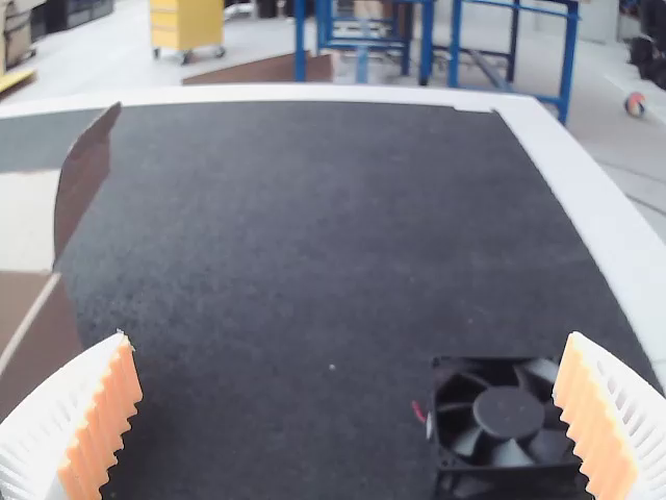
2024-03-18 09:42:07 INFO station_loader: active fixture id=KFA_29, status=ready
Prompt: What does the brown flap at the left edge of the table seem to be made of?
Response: Cardboard

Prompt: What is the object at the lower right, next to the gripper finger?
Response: A black computer-style cooling fan

Prompt: How far off is the fan near (498, 426) from whoever took this picture in cm?
Response: 29.6 cm

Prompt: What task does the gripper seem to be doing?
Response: It seems to be getting ready to pick up a small item from the dark tabletop.

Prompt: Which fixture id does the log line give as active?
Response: The active fixture id is KFA_29.

Prompt: Pixel (233, 156) is how far from the fan near (498, 426) in cm?
Response: 52.2 cm

